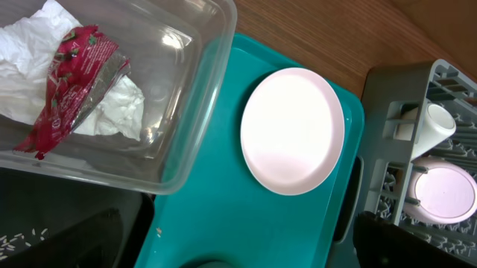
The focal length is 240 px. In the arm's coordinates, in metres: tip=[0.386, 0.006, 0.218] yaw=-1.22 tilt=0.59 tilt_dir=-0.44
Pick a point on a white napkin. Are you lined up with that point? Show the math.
White napkin: at (30, 37)
Going straight down, the gripper lands at: (176, 165)
Offset right in the picture ~ -0.115 m
Offset up in the picture ~ 0.113 m
Picture right, in the arm's axes = (cos(yaw), sin(yaw)) = (cos(-1.22), sin(-1.22)) = (0.344, -0.939)
Picture up, in the arm's axes = (-sin(yaw), cos(yaw)) = (0.939, 0.344)
Move = offset right * picture right + offset up * picture up = -0.115 * (0.344, -0.939) + 0.113 * (0.939, 0.344) = (0.067, 0.147) m
Target = tip + move = (0.386, 0.006) + (0.067, 0.147) = (0.453, 0.153) m
Length of the move = sqrt(0.067**2 + 0.147**2) = 0.162 m
Lined up (within 0.02 m)? 0.162 >= 0.02, so no
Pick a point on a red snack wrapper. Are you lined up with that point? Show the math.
Red snack wrapper: at (88, 66)
Going straight down, the gripper lands at: (176, 165)
Offset right in the picture ~ -0.068 m
Offset up in the picture ~ 0.087 m
Picture right, in the arm's axes = (cos(yaw), sin(yaw)) = (cos(-1.22), sin(-1.22)) = (0.344, -0.939)
Picture up, in the arm's axes = (-sin(yaw), cos(yaw)) = (0.939, 0.344)
Move = offset right * picture right + offset up * picture up = -0.068 * (0.344, -0.939) + 0.087 * (0.939, 0.344) = (0.058, 0.094) m
Target = tip + move = (0.386, 0.006) + (0.058, 0.094) = (0.444, 0.100) m
Length of the move = sqrt(0.058**2 + 0.094**2) = 0.110 m
Lined up (within 0.02 m)? 0.110 >= 0.02, so no
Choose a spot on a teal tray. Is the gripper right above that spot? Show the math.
Teal tray: at (227, 222)
Going straight down, the gripper lands at: (176, 165)
Offset right in the picture ~ 0.090 m
Offset up in the picture ~ -0.105 m
Picture right, in the arm's axes = (cos(yaw), sin(yaw)) = (cos(-1.22), sin(-1.22)) = (0.344, -0.939)
Picture up, in the arm's axes = (-sin(yaw), cos(yaw)) = (0.939, 0.344)
Move = offset right * picture right + offset up * picture up = 0.090 * (0.344, -0.939) + (-0.105) * (0.939, 0.344) = (-0.068, -0.121) m
Target = tip + move = (0.386, 0.006) + (-0.068, -0.121) = (0.318, -0.115) m
Length of the move = sqrt((-0.068)**2 + (-0.121)**2) = 0.139 m
Lined up (within 0.02 m)? 0.139 >= 0.02, so no
